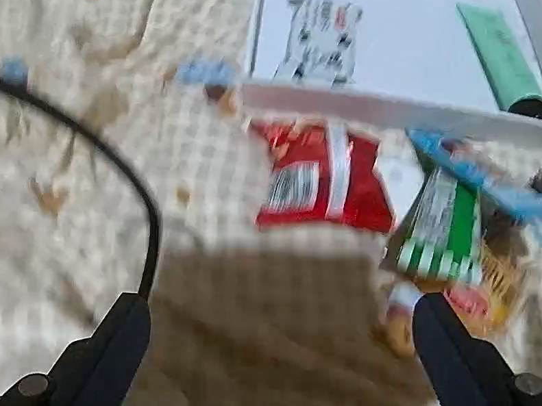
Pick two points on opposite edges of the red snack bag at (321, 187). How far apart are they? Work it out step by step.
Physical size ≈ 5.9 cm
Edges: (321, 224), (322, 122)
Size in the image = √((322 − 321)² + (224 − 122)²) = 102 px
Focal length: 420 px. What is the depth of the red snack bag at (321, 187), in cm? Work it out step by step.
Depth = focal length × physical size / size in the image = 420 × 5.9 / 102 = 24.3 cm
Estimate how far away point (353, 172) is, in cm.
23.5
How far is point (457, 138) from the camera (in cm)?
28.6
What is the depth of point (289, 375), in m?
0.183
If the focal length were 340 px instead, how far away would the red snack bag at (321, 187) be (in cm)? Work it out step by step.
Depth = focal length × physical size / size in the image = 340 × 5.9 / 102 = 19.7 cm
